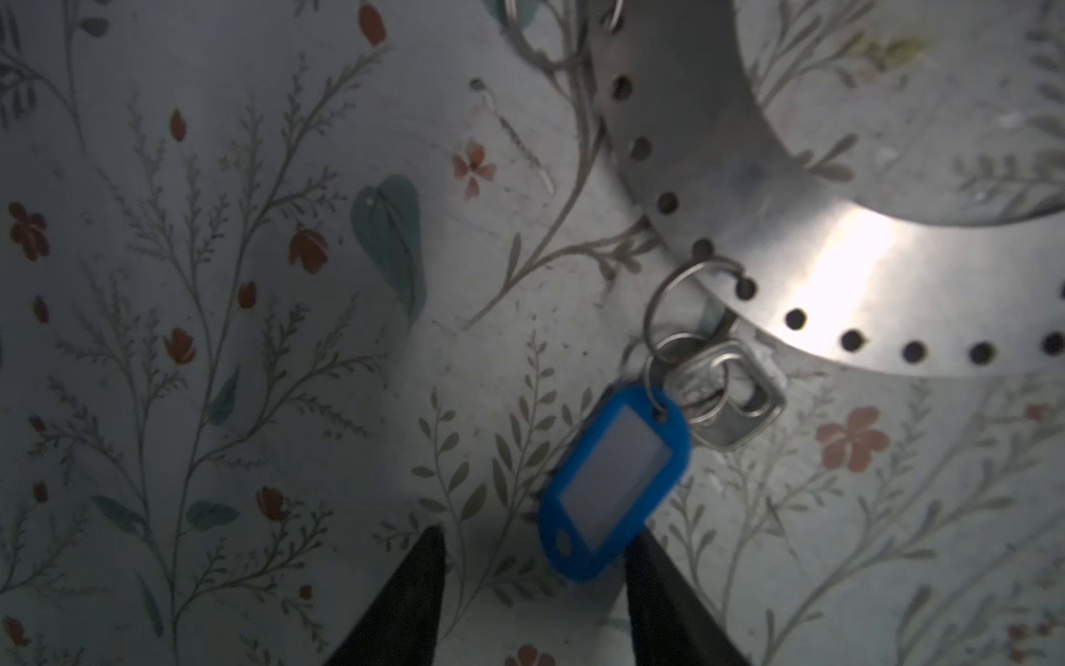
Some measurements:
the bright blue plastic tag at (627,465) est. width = 0.9in
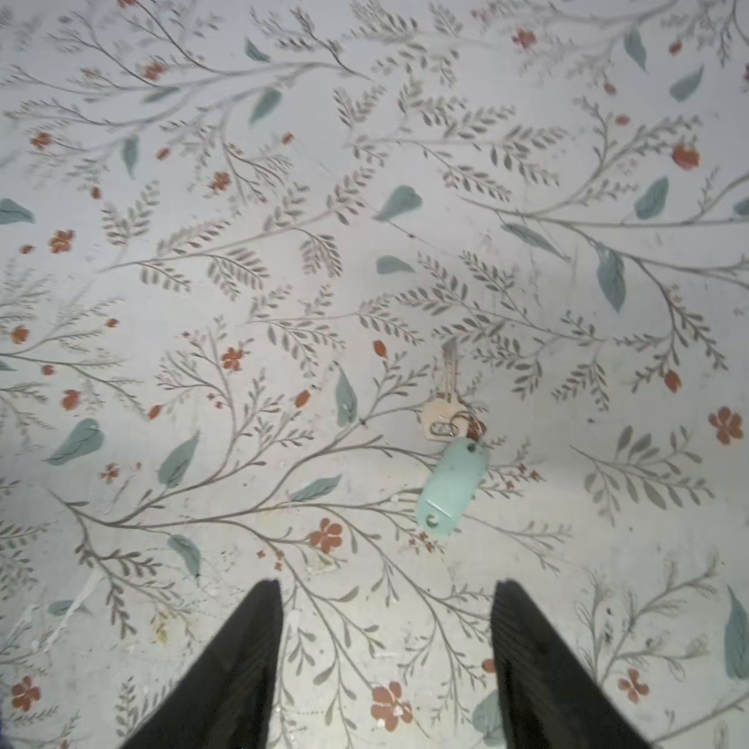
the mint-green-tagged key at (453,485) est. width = 0.9in
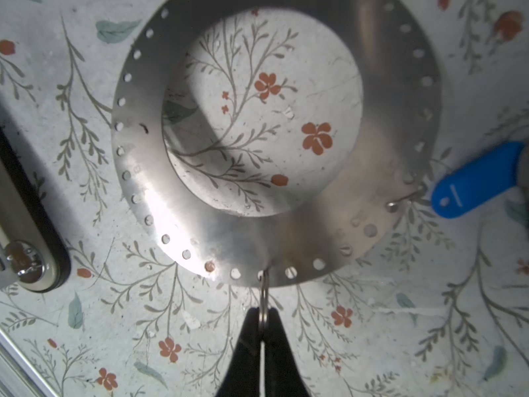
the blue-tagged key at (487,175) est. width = 0.8in
